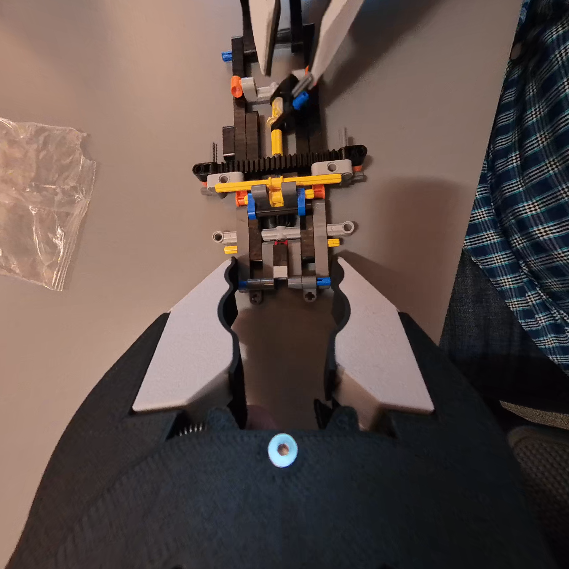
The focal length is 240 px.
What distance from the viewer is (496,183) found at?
0.640ft

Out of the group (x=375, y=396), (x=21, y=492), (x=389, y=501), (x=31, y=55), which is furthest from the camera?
(x=31, y=55)

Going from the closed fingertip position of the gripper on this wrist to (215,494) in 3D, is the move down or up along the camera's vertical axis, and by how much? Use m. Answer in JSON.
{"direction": "down", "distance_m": 0.054}

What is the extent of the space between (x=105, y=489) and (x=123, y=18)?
284mm

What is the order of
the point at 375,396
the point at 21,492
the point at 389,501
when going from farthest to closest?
1. the point at 21,492
2. the point at 375,396
3. the point at 389,501

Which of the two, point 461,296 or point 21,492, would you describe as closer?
point 21,492

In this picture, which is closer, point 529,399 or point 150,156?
point 150,156

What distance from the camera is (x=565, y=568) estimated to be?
0.396 feet

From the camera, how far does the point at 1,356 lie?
15.8 cm

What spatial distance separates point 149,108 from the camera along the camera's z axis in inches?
6.68

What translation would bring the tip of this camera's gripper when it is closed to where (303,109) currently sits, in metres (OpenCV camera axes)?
(0.012, -0.098, 0.002)

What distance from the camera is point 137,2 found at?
7.00 inches

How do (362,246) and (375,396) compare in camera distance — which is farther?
(362,246)

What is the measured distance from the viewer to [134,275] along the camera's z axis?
159mm

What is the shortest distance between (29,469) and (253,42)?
31.2 centimetres

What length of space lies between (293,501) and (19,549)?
4.7cm

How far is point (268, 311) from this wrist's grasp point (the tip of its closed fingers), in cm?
3.4

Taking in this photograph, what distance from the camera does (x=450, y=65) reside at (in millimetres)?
162

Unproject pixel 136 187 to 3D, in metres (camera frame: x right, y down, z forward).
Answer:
(-0.102, -0.067, 0.165)

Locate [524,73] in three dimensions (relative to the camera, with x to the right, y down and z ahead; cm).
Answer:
(17.9, -15.7, 17.8)

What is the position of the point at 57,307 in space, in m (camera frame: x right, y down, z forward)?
(-0.151, 0.015, 0.159)

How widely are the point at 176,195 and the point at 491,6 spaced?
25.2 centimetres

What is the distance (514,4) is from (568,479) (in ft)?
0.97

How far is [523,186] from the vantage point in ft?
0.58

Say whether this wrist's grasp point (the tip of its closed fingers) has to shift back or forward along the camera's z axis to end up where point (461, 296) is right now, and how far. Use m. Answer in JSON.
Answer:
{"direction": "forward", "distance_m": 0.057}

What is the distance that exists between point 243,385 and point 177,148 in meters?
0.17

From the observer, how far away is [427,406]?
0.06 m
